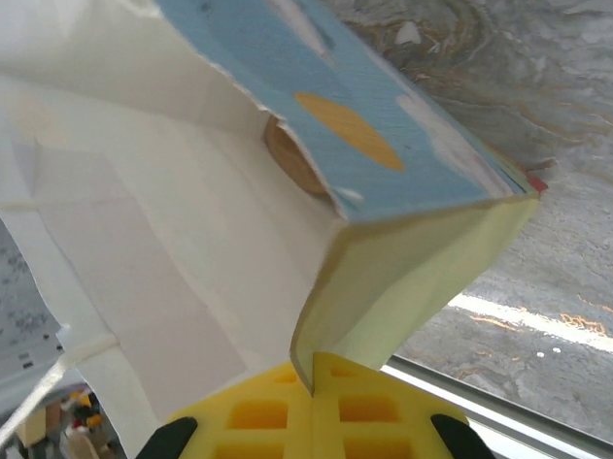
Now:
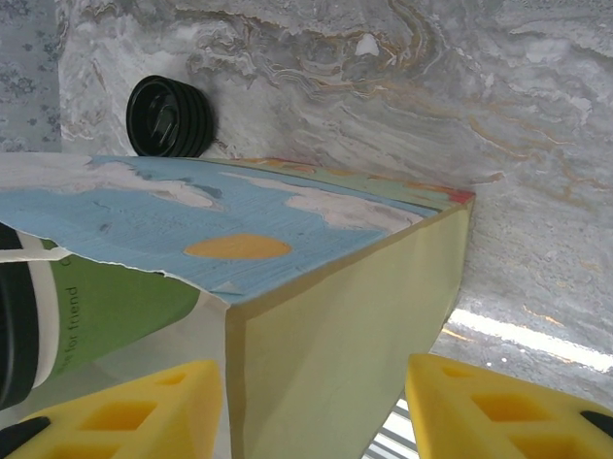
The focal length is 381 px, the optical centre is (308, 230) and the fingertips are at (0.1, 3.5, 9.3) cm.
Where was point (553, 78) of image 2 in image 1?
[611, 58]
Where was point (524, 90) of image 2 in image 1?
[579, 73]
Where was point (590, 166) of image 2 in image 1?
out of view
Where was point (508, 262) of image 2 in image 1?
[561, 251]
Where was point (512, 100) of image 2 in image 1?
[566, 83]
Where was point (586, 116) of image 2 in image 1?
out of view
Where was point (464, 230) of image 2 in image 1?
[525, 219]
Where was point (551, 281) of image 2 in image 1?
[608, 270]
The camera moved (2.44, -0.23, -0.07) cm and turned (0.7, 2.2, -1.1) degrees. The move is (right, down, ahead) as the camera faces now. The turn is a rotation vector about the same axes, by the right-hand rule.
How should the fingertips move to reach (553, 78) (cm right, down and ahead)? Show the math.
In image 1: (611, 58)
Lens distortion: small
Without the rotation = (611, 58) rotated by (-0.7, -2.2, 1.1) degrees = (589, 74)
Parallax in x = 589 - 553 = 36 px
Pixels from centre = 589 - 308 = 281 px
Depth = (focal length * move right - pixels from centre * move ahead) / parallax = (381 * 2.44 - 281 * (-0.07)) / 36 = (929.64 - (-19.67)) / 36 = 949.31 / 36 = 26.4 cm
Right of the camera ~ 17.2 cm
Down from the camera ~ -10.7 cm
Offset = (right, down, depth) - fingertips = (17.2, -10.7, 26.4) - (0.1, 3.5, 9.3) = (17.1, -14.2, 17.1) cm
Between the fingers? no
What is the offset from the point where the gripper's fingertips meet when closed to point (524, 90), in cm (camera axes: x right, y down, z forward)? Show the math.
In image 1: (579, 73)
Lens distortion: small
Without the rotation = (579, 73) rotated by (-0.7, -2.2, 1.1) degrees = (559, 87)
Parallax in x = 559 - 524 = 35 px
Pixels from centre = 559 - 308 = 251 px
Depth = (focal length * move right - pixels from centre * move ahead) / parallax = (381 * 2.44 - 251 * (-0.07)) / 35 = (929.64 - (-17.57)) / 35 = 947.21 / 35 = 27.1 cm
Right of the camera ~ 15.6 cm
Down from the camera ~ -10.1 cm
Offset = (right, down, depth) - fingertips = (15.6, -10.1, 27.1) - (0.1, 3.5, 9.3) = (15.5, -13.6, 17.8) cm
Between the fingers? no
